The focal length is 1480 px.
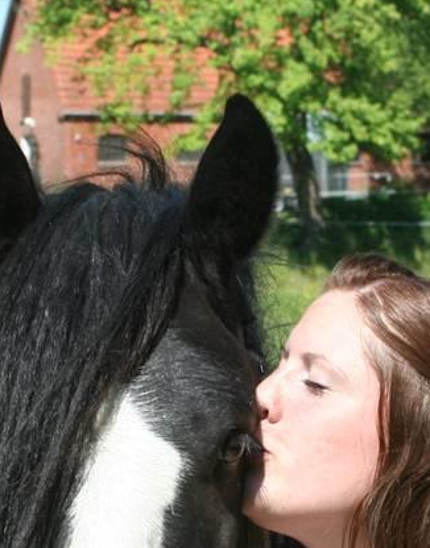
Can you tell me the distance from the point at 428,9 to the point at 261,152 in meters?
28.0

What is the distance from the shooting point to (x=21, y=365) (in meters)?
1.51

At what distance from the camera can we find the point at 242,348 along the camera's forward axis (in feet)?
5.33

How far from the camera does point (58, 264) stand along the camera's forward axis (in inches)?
62.3

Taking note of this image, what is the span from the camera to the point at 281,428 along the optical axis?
1490 millimetres

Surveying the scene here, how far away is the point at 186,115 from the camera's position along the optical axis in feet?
95.2

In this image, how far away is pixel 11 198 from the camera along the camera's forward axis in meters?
1.72

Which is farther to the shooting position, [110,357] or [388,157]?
[388,157]

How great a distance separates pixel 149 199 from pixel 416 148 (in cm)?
2839

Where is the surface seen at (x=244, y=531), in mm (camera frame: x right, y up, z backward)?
(31, -270, -1534)

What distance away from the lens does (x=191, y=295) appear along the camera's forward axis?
163 cm

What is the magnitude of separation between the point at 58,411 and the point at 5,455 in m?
0.07

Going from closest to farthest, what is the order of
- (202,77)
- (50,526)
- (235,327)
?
(50,526) < (235,327) < (202,77)

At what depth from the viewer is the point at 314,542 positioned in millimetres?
1505

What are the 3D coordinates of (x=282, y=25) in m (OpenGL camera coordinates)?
(1.28, 4.64, -28.07)

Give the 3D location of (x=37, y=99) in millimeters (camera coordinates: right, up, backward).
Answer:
(-4463, 4380, -37720)

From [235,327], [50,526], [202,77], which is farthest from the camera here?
[202,77]

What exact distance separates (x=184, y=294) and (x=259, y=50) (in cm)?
2649

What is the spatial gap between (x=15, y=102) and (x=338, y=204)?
47.8 feet

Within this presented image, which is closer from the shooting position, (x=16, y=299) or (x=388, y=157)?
(x=16, y=299)

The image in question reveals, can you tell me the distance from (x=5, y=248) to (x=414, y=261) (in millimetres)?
23472

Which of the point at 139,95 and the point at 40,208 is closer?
the point at 40,208

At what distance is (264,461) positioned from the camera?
1.49 metres
